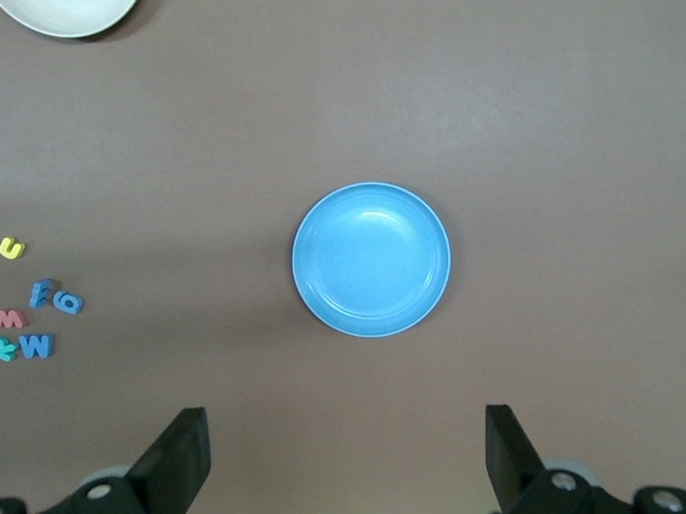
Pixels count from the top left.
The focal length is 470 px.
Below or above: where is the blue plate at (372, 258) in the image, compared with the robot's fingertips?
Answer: above
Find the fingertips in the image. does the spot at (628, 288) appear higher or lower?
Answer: higher
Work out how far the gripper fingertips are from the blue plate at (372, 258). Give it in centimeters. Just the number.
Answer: 44.6
